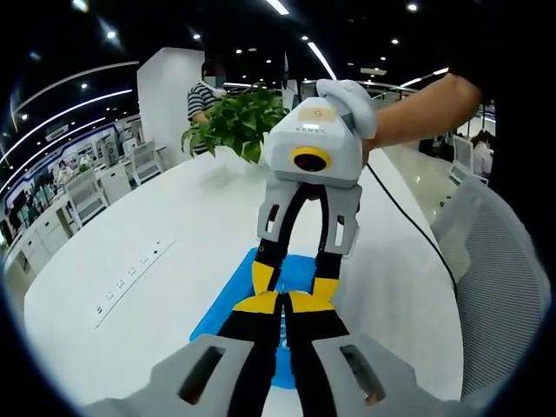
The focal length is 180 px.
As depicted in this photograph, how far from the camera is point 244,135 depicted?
556 mm

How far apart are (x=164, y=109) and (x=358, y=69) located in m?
5.207

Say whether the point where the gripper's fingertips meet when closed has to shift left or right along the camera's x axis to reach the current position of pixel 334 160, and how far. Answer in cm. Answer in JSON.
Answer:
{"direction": "right", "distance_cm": 3.1}

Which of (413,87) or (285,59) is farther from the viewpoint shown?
(413,87)

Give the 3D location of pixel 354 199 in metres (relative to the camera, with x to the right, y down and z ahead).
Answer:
(0.064, -0.009, 0.154)

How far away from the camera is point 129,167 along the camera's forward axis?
5.965 feet

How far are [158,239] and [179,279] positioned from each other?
0.163 meters

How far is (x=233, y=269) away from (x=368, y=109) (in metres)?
0.294

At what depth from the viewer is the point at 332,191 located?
0.159 metres

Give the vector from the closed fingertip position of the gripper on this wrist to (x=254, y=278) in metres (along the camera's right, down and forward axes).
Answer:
(-0.028, 0.005, 0.043)

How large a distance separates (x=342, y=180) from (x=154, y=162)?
283.2cm

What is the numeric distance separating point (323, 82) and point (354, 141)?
5.7cm

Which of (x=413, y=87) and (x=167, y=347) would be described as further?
(x=413, y=87)

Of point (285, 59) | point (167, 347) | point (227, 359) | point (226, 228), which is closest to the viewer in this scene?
point (227, 359)

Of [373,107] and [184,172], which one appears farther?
[184,172]

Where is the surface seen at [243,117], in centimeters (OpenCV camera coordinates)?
(-11.7, -27.8, 50.2)

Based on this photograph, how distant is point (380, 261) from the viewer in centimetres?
27.9

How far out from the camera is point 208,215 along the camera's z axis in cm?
45.5

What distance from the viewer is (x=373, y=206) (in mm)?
429

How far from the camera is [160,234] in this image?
388mm

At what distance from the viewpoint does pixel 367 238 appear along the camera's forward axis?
0.334m

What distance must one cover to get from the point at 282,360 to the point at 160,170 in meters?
2.784

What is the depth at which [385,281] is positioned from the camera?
0.242m

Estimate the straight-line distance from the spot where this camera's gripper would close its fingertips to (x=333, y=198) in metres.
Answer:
0.090

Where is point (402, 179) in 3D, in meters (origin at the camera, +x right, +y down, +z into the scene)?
(0.446, -0.110, 0.568)

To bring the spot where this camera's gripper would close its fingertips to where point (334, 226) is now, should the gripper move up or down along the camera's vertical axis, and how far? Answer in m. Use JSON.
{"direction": "up", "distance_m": 0.044}

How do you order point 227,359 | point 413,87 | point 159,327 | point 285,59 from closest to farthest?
point 227,359 → point 159,327 → point 285,59 → point 413,87
